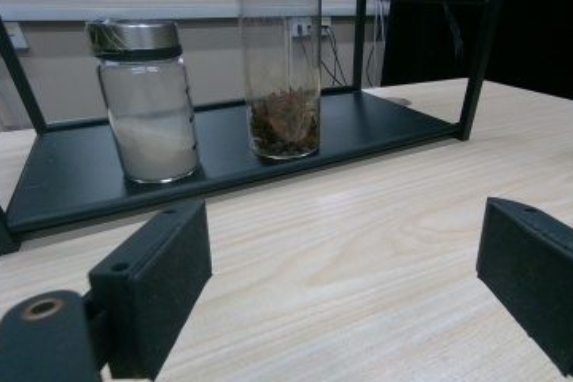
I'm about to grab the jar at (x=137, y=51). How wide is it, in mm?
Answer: 54 millimeters
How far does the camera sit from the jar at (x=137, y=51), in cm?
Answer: 21.4 centimeters
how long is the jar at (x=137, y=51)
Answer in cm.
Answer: 10.7 centimeters
